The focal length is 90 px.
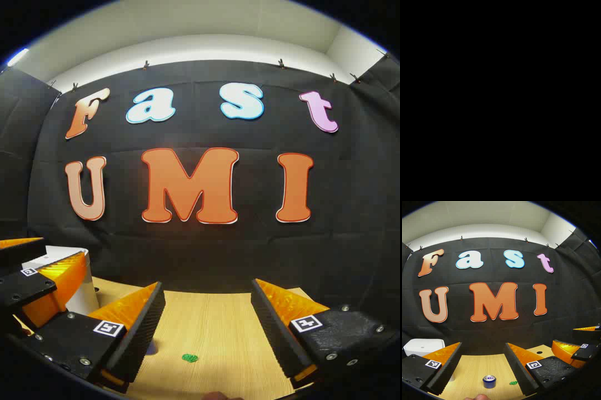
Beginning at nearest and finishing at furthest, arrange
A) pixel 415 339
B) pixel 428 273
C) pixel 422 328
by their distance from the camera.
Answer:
pixel 415 339
pixel 422 328
pixel 428 273

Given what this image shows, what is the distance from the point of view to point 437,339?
39.4 centimetres

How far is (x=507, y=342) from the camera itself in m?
0.69

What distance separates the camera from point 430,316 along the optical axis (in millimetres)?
555

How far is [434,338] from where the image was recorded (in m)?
0.54

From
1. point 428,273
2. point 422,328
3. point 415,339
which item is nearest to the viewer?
point 415,339

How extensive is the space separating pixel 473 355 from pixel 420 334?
0.56m

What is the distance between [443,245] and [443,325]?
0.98 m

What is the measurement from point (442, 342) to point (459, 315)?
0.28 m

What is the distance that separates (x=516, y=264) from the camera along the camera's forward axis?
0.75 m

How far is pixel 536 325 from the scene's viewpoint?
2.429 feet

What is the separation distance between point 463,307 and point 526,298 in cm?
52.2

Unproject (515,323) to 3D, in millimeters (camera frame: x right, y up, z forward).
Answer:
(119, -216, 707)

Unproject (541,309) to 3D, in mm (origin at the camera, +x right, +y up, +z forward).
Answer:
(368, -86, 736)

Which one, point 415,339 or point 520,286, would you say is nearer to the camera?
point 415,339

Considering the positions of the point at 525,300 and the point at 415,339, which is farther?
the point at 525,300

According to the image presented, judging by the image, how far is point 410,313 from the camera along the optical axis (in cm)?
48.8

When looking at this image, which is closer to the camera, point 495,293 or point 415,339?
point 415,339

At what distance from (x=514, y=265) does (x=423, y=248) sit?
1.19 metres

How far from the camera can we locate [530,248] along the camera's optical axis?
2.647ft

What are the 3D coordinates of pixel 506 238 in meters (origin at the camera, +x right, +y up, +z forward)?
(0.105, 0.792, 0.781)

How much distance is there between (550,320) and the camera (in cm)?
77.3

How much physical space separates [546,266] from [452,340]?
1210 millimetres
